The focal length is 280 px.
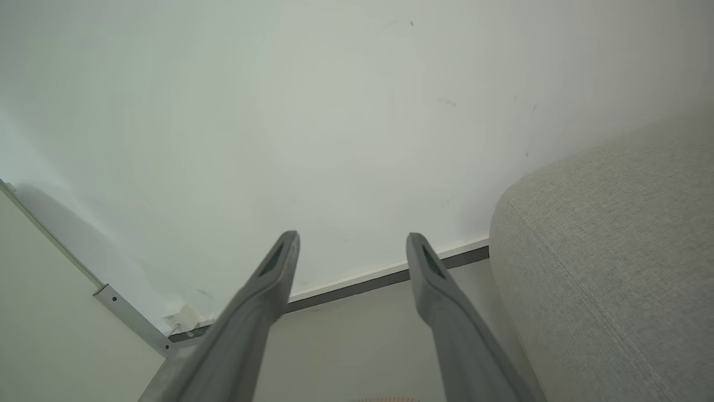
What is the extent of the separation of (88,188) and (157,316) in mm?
517

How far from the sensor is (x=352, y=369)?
65.5 centimetres

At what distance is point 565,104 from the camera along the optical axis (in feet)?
1.773

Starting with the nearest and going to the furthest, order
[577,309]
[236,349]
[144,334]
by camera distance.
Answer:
[236,349] < [577,309] < [144,334]

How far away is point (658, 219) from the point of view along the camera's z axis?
0.740ft

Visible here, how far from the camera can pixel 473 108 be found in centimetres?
56.2

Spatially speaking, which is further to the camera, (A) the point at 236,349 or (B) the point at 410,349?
(B) the point at 410,349

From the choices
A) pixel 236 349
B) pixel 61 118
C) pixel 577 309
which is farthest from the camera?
pixel 61 118

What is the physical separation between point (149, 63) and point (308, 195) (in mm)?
438

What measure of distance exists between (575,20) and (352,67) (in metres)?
0.414

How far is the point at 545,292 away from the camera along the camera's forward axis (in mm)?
280

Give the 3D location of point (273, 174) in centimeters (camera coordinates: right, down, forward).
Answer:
(-20.8, -11.9, 67.5)

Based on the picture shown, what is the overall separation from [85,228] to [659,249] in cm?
124.7

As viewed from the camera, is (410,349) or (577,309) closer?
(577,309)

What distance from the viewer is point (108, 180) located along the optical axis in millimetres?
723

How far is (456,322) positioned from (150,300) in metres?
1.205

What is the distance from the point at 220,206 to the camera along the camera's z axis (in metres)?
0.735

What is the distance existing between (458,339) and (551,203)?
33.3cm

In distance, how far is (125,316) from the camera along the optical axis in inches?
30.30

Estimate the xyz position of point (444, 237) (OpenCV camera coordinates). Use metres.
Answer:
(0.233, 0.038, 0.727)

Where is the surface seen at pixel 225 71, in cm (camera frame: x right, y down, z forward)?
(-27.5, -31.7, 56.3)

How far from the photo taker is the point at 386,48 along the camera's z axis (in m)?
0.521
